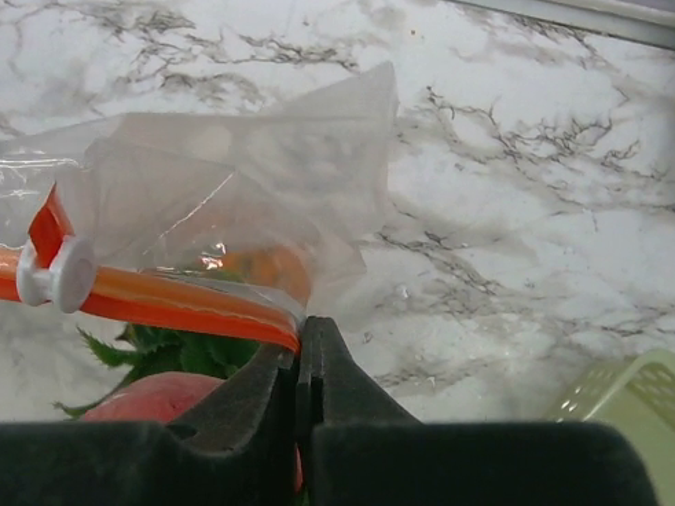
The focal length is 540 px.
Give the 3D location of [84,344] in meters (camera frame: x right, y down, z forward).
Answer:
(-0.201, 0.072, 0.423)

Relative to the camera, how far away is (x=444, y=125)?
0.438m

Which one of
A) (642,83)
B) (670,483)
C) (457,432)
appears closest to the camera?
(457,432)

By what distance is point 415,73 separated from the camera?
44.6 cm

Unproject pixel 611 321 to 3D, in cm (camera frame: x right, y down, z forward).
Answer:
(20.7, 5.2, 41.0)

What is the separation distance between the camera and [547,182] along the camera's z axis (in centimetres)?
42.8

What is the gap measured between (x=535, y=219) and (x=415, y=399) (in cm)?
16.7

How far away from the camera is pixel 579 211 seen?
0.424 meters

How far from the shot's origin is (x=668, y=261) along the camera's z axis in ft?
1.362

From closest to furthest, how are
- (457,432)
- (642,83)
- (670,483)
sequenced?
(457,432) → (670,483) → (642,83)

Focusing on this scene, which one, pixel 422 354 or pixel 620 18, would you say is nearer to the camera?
pixel 422 354

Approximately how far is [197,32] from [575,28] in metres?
0.316

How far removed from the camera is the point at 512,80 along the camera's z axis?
17.39 inches

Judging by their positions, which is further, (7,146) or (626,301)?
(7,146)

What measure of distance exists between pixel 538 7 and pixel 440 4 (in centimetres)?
8.1

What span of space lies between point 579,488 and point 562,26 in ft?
1.615

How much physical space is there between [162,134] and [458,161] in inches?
9.52

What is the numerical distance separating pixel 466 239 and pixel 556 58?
0.169 metres

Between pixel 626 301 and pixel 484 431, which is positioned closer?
pixel 484 431

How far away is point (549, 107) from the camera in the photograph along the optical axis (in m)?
0.437

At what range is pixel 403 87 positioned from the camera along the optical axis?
444mm

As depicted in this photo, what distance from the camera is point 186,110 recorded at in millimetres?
448

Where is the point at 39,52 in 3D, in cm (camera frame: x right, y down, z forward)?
(-25.8, -17.3, 46.1)
